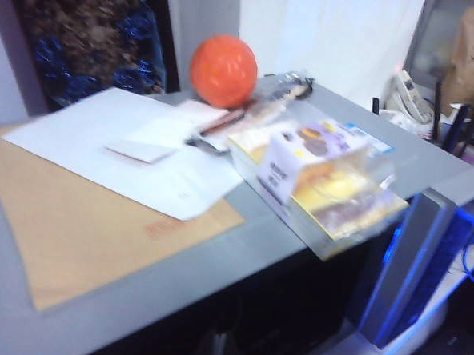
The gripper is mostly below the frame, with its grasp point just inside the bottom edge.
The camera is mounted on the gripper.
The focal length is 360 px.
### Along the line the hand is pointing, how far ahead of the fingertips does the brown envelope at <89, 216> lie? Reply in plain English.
In the gripper's forward direction, the gap from the tips to the brown envelope at <89, 216> measures 16.0 centimeters.

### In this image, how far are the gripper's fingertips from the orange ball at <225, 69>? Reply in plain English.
The distance from the fingertips to the orange ball at <225, 69> is 33.7 centimeters.

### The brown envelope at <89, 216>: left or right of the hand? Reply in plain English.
To bring the tool in line with the brown envelope at <89, 216>, nudge it left.

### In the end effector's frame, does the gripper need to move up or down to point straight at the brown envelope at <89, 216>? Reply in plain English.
In the gripper's own frame, the vertical direction toward the brown envelope at <89, 216> is down.

